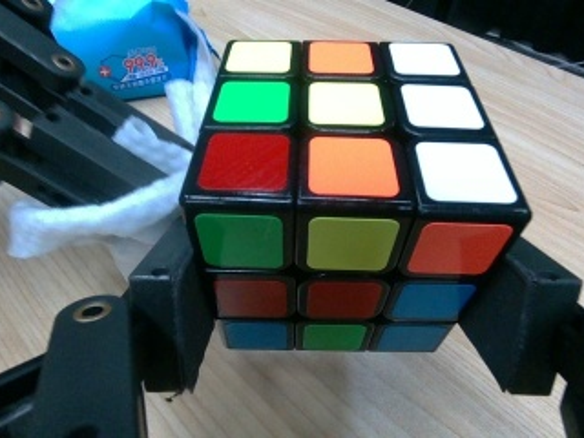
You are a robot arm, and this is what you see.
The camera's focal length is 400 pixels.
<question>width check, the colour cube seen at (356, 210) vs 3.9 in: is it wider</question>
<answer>No</answer>
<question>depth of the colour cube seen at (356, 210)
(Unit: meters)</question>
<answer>Roughly 0.065 m</answer>
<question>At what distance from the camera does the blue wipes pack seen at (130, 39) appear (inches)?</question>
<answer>Roughly 9.4 in</answer>
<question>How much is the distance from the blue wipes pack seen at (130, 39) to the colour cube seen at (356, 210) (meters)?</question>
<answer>Roughly 0.230 m</answer>
